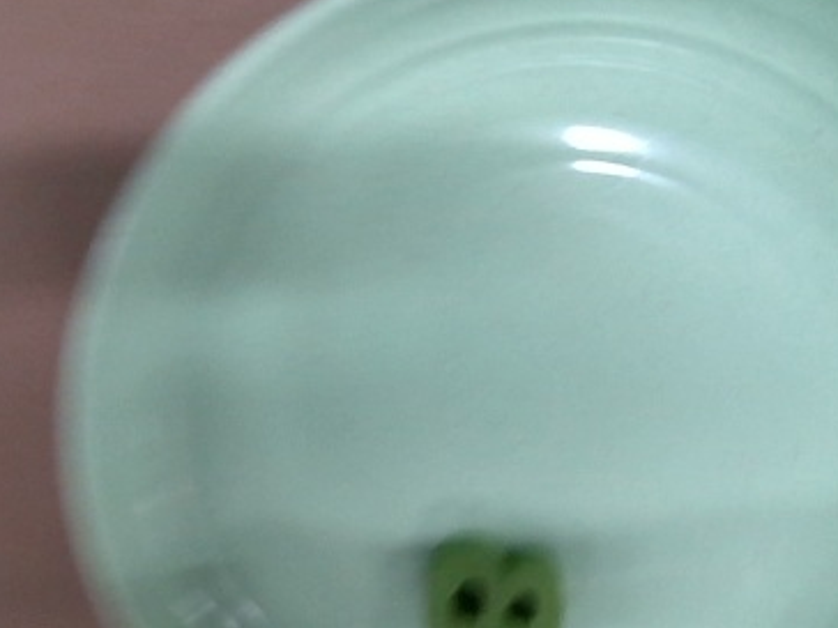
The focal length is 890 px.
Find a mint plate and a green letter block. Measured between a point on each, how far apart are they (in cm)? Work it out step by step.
Mint plate: at (691, 279), depth ≈ 18.1 cm
Green letter block: at (493, 590), depth ≈ 19.6 cm
Difference in the image plane ≈ 7.7 cm
Depth difference = 19.6 - 18.1 = 1.5 cm
Distance = √(difference in the image plane² + depth difference²) = √(7.7² + 1.5²) = 7.8 cm
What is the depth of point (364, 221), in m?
0.183
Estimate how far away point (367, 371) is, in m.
0.192
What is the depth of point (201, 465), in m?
0.197
